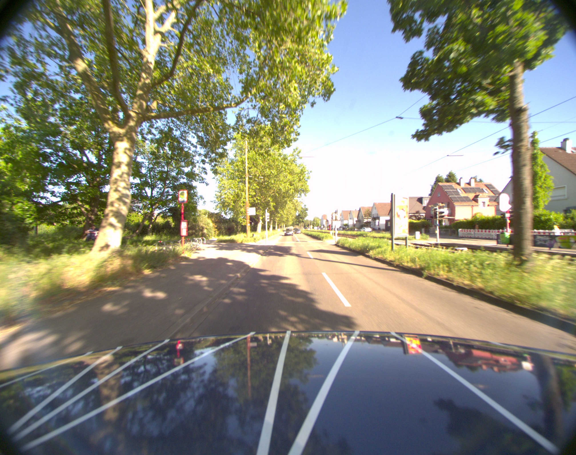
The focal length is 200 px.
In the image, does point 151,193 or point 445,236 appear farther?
point 445,236

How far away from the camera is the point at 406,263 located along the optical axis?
7615mm

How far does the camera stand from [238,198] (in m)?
22.6

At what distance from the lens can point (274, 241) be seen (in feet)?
77.2

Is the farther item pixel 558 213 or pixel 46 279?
pixel 558 213

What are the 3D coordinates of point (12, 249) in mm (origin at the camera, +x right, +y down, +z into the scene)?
(-10533, 734, 7698)

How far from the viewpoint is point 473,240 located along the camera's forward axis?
2426 cm

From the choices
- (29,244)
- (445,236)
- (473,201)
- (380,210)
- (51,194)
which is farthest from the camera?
(380,210)

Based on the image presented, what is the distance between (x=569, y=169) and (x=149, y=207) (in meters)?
45.0

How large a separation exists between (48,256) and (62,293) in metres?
6.81

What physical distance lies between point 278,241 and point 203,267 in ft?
56.8

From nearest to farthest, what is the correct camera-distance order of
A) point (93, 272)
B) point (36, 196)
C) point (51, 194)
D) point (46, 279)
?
1. point (46, 279)
2. point (93, 272)
3. point (36, 196)
4. point (51, 194)

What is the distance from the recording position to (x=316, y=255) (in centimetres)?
1265

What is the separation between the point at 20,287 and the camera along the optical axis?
375 centimetres

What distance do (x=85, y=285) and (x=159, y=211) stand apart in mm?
18019

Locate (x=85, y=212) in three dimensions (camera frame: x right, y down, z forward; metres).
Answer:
(-15.17, -1.29, 15.08)

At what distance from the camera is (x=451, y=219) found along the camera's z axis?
37236 millimetres

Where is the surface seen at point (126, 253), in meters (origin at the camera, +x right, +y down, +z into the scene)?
(-6.47, 0.95, 8.06)

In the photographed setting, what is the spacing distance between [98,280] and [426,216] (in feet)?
181

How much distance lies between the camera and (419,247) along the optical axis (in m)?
16.7

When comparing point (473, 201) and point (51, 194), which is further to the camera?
point (473, 201)

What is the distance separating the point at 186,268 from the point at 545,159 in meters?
39.5

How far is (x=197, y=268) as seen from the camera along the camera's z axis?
7.94m
